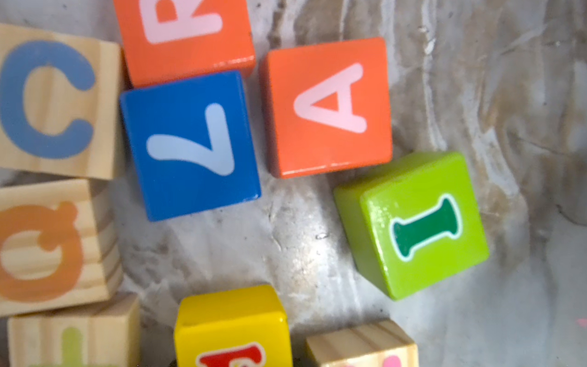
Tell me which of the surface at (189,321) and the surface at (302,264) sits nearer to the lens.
The surface at (189,321)
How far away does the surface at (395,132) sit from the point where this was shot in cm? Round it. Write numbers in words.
Ten centimetres
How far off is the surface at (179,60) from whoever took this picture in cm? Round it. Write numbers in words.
Seven centimetres
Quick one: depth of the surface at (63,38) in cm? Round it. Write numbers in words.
Six centimetres
